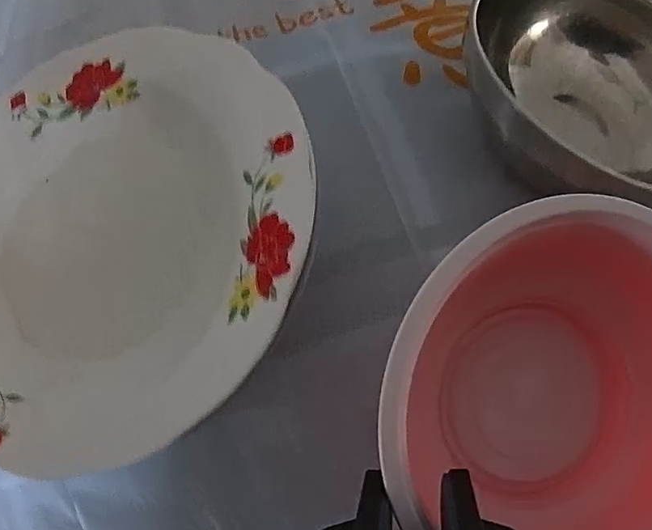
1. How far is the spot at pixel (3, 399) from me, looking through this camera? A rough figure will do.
about 15 cm
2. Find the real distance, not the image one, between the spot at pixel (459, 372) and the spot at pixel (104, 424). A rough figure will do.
about 12 cm
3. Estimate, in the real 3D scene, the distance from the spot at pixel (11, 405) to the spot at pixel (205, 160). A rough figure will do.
about 12 cm
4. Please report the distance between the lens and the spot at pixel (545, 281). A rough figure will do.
about 15 cm
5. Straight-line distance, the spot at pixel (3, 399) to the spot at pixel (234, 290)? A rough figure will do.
about 10 cm
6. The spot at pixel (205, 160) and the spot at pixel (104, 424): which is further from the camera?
the spot at pixel (205, 160)
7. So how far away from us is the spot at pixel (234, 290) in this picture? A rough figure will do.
about 16 cm
